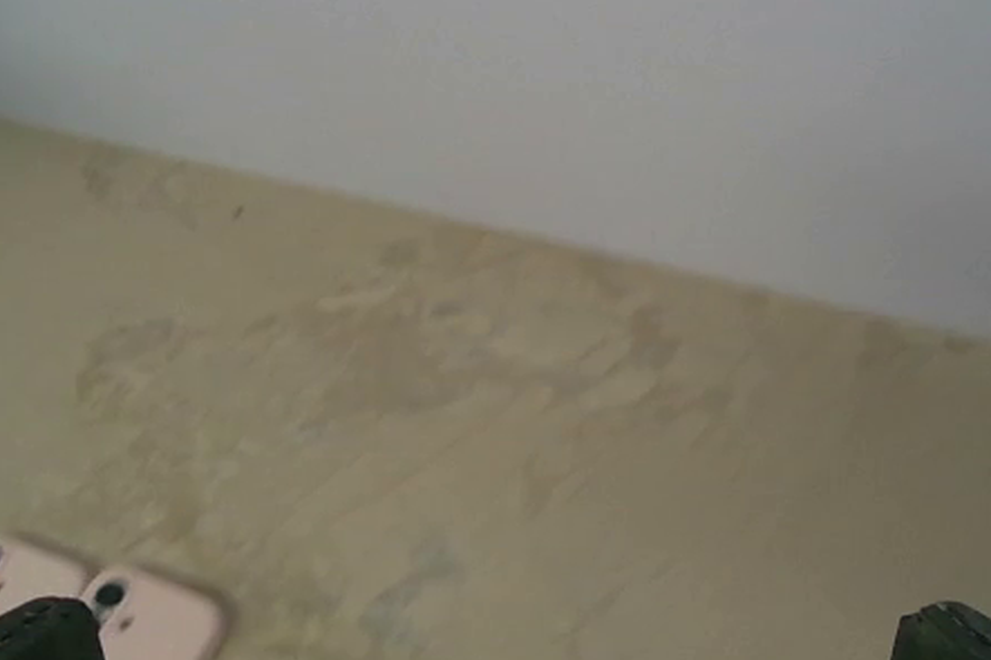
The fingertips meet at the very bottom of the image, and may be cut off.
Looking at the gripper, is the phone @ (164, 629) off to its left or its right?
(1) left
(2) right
(1) left
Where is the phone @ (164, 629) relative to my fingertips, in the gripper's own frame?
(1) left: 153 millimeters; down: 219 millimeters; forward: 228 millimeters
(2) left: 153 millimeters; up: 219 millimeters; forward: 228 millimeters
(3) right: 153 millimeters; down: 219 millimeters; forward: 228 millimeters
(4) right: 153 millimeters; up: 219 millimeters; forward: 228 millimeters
(1) left: 153 millimeters; down: 219 millimeters; forward: 228 millimeters
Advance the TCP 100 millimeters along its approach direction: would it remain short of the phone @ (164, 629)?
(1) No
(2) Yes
(2) Yes
